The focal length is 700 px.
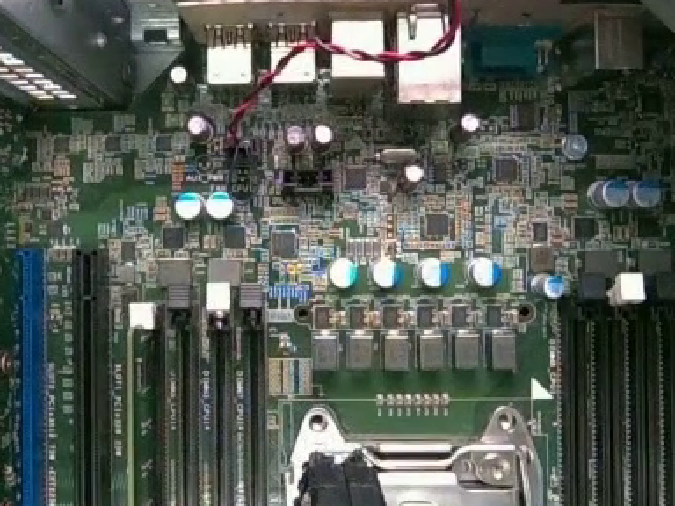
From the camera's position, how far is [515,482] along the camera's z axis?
20.9 centimetres

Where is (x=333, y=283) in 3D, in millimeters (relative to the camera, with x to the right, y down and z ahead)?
(-2, 9, 203)

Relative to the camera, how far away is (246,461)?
20.7 cm

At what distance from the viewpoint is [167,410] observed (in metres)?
0.205

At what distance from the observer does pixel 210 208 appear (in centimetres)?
20.0

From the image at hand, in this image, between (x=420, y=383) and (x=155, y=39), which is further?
(x=420, y=383)

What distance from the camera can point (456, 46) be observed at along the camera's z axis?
182 mm

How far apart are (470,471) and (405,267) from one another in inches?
2.47

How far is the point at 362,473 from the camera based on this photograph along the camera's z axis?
0.152 metres

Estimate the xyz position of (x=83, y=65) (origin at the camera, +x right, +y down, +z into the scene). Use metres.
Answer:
(-0.064, -0.048, 0.171)

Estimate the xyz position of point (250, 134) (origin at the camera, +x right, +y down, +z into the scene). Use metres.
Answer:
(-0.026, -0.036, 0.209)

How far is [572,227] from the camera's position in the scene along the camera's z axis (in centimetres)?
21.4

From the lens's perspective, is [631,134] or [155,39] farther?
[631,134]

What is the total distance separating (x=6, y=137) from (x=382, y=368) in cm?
12.5

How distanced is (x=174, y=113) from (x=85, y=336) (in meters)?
0.072

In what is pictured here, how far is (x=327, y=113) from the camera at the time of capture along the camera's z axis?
8.28 inches

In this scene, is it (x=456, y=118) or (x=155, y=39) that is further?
(x=456, y=118)

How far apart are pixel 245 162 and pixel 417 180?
0.050m

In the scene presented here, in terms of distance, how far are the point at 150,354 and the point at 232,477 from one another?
0.046 m

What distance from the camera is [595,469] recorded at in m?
0.215

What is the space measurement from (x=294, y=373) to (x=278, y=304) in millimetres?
21
